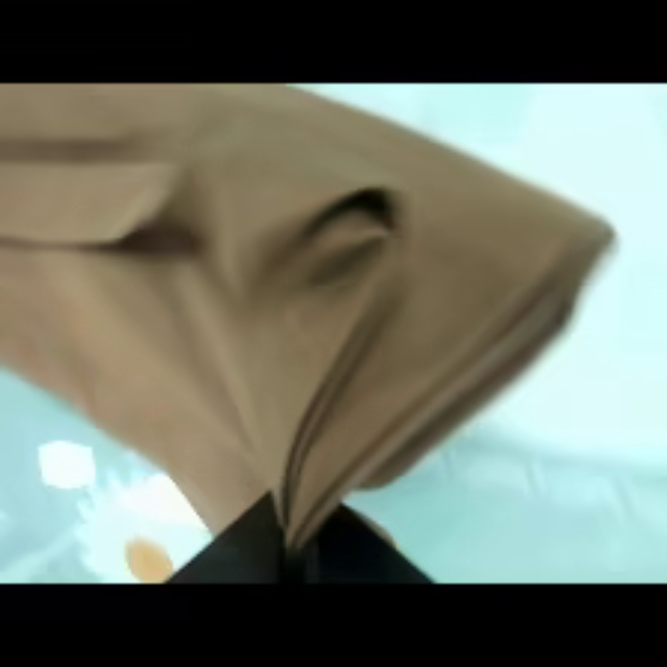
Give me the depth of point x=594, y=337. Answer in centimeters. 25.4
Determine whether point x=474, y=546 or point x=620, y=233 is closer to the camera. point x=620, y=233
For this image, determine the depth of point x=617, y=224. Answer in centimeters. 23.6
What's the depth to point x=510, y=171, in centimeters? 24.7
